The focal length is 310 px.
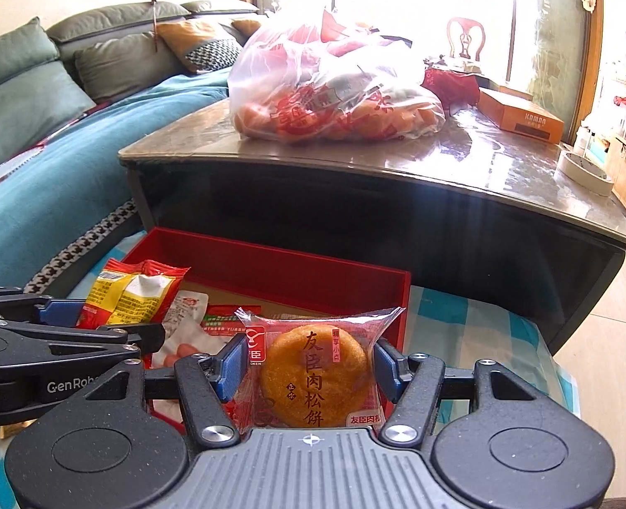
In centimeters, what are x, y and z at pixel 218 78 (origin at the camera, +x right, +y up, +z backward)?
(-27.2, 51.4, -77.0)

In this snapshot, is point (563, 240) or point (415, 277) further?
point (415, 277)

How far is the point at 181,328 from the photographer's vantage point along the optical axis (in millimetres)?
268

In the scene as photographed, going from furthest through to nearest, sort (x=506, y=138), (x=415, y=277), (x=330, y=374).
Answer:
(x=506, y=138) → (x=415, y=277) → (x=330, y=374)

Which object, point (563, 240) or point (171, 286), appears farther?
point (563, 240)

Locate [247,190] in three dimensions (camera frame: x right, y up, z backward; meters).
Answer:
(-0.068, 0.067, -0.313)

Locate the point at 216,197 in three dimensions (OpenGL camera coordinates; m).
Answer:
(-0.108, 0.064, -0.334)

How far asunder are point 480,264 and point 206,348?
0.907 feet

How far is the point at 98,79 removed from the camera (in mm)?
791

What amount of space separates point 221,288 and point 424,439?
30.7cm

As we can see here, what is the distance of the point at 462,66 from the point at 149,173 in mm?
786

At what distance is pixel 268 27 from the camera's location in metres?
0.27

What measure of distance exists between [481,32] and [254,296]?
3601 mm

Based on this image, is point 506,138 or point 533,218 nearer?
point 533,218

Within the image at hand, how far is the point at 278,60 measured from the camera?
0.28 m

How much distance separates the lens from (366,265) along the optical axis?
269mm

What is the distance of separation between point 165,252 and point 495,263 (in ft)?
1.18

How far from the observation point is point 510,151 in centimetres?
32.0

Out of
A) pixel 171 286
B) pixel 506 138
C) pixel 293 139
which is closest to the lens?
pixel 171 286

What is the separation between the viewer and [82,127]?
1.825 feet

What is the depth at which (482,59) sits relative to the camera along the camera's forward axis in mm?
2430

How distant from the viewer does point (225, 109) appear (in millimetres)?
454

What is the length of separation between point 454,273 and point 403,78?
23.4 cm
